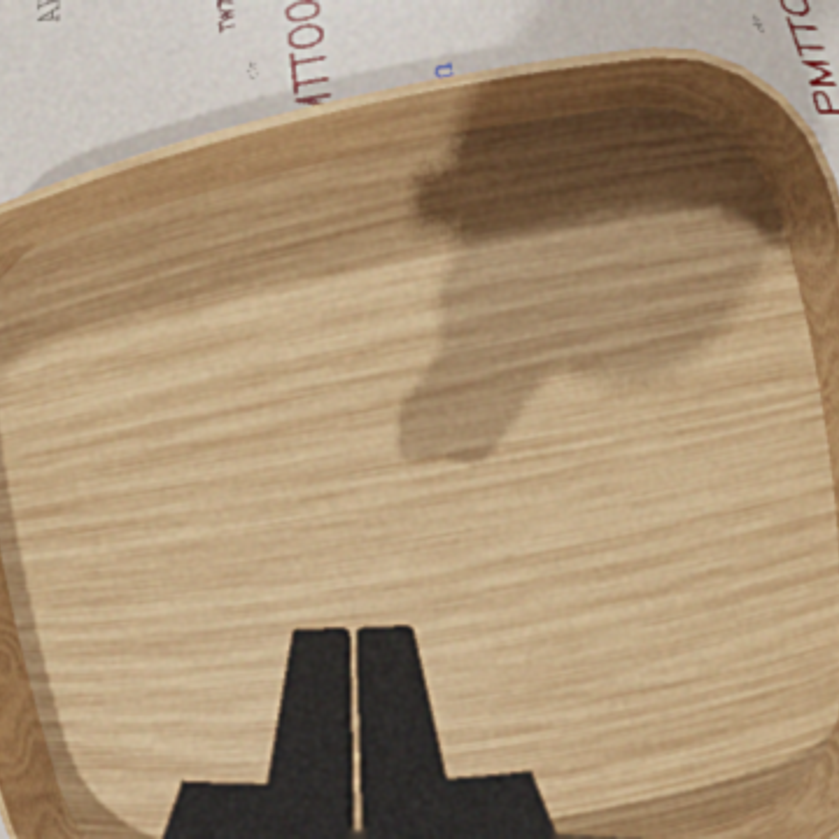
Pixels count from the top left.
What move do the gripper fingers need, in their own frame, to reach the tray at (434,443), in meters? The tray at (434,443) is 0.023 m right, 0.033 m up and 0.063 m forward.
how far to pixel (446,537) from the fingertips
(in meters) I'd put it at 0.065 m.
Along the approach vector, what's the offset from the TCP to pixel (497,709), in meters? About 0.049 m, forward only.
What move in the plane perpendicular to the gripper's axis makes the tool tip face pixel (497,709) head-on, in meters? Correction is 0.043 m right and 0.044 m down.
